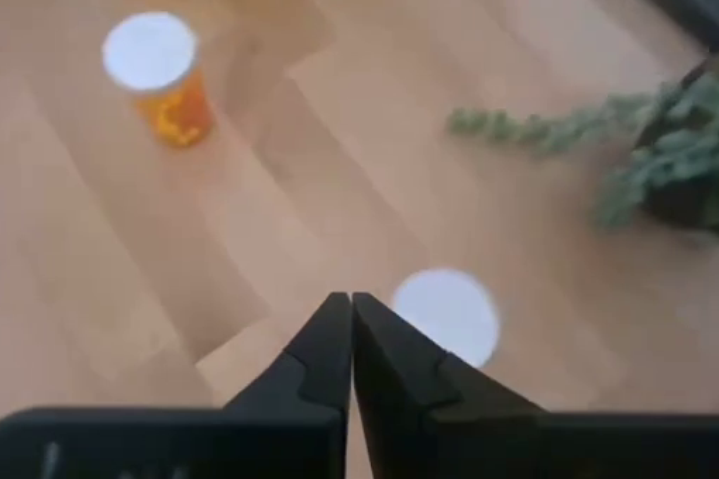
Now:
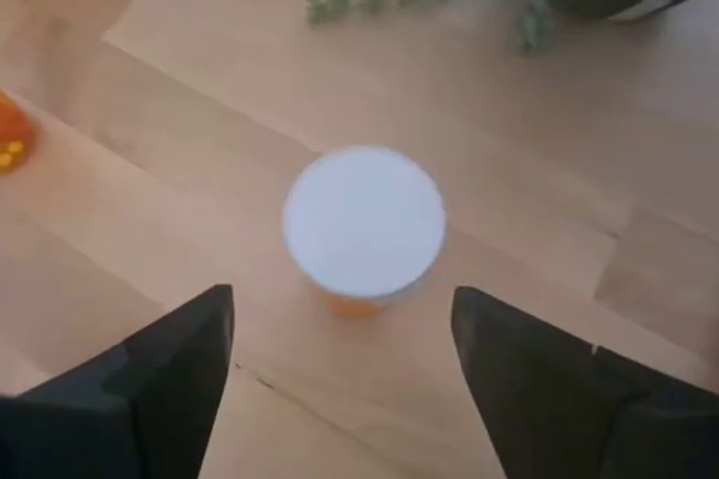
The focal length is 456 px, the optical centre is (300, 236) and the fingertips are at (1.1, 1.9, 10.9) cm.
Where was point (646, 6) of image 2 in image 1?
[705, 236]
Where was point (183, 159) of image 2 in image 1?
[314, 198]
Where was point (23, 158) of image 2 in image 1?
[195, 142]
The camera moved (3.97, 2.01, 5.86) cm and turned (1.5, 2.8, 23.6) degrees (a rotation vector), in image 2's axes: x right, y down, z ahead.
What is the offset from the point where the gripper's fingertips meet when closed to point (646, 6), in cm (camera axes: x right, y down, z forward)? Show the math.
Match in image 1: (705, 236)
Lens distortion: small
With the camera's turn undone = (705, 236) rotated by (-1.5, -2.8, -23.6) degrees = (636, 97)
Shift in y = 97 - 6 = 91 px
Pixels from centre = 97 - 236 = -139 px
Depth = (focal length × move down - pixels from centre × move ahead) / shift = (456 × 2.01 - (-139) × 5.86) / 91 = (916.56 - (-814.54)) / 91 = 1731.1 / 91 = 19.0 cm
Right of the camera ≈ 14.6 cm
Down from the camera ≈ -9.7 cm
Offset = (right, down, depth) - fingertips = (14.6, -9.7, 19.0) - (1.1, 1.9, 10.9) = (13.5, -11.6, 8.1) cm
Between the fingers? no
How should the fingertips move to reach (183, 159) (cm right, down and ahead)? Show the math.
Match in image 1: (314, 198)
Lens distortion: small
With the camera's turn undone = (314, 198) rotated by (-1.5, -2.8, -23.6) degrees = (278, 212)
Shift in x = 278 - 183 = 95 px
Pixels from centre = 278 - 300 = -22 px
Depth = (focal length × move right - pixels from centre × move ahead) / shift = (456 × 3.97 - (-22) × 5.86) / 95 = (1810.32 - (-128.92)) / 95 = 1939.24 / 95 = 20.4 cm
Right of the camera = (x - centre x) × depth / focal length = (183 - 300) × 20.4 / 456 = -5.2 cm
Down from the camera = (y - centre y) × depth / focal length = (159 - 236) × 20.4 / 456 = -3.4 cm
Offset = (right, down, depth) - fingertips = (-5.2, -3.4, 20.4) - (1.1, 1.9, 10.9) = (-6.3, -5.3, 9.5) cm
Between the fingers? no
